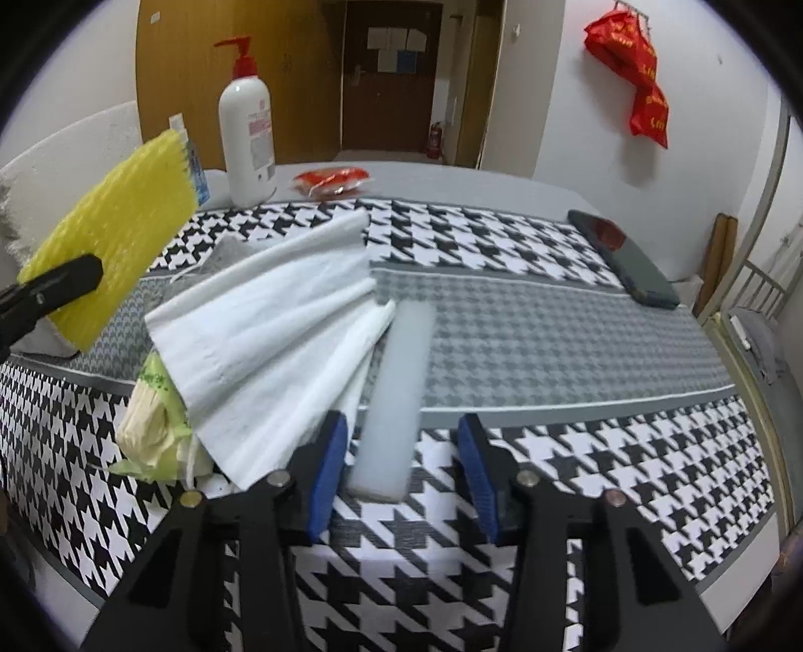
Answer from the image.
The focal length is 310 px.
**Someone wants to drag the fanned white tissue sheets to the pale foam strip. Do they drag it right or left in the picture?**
right

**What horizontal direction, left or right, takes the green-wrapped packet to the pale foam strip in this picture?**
right

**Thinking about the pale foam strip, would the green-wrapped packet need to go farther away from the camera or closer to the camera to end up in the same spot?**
farther

